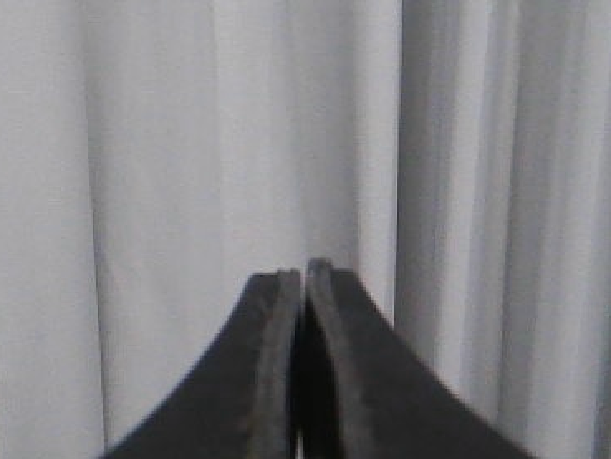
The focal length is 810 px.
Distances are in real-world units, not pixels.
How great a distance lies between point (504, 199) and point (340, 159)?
148 millimetres

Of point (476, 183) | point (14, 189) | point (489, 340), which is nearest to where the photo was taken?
point (14, 189)

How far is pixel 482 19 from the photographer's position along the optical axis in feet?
2.081

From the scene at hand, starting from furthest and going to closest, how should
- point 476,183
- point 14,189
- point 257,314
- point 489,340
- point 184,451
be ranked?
point 489,340, point 476,183, point 14,189, point 257,314, point 184,451

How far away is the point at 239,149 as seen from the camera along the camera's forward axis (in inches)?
25.10

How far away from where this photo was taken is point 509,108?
2.224ft

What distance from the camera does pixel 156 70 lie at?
64.4 centimetres

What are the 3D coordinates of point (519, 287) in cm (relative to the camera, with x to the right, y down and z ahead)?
(18.8, 5.0, 72.7)

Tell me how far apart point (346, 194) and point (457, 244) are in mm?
102

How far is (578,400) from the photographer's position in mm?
718

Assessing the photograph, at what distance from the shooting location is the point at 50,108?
24.06 inches

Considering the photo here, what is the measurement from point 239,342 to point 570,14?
24.90 inches

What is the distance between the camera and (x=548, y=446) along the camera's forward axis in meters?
0.732

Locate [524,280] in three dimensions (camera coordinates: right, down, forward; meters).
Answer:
(0.191, 0.044, 0.723)

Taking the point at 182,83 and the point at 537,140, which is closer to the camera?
the point at 182,83

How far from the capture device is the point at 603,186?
0.678 m

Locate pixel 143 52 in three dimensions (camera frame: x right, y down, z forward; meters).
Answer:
(-0.130, -0.142, 0.639)

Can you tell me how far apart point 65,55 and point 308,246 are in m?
0.247

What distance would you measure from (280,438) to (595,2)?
0.636 metres

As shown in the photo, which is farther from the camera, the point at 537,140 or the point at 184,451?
the point at 537,140

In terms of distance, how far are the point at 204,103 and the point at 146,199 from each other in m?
0.093

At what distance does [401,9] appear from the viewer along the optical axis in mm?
626

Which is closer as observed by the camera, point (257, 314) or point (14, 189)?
point (257, 314)
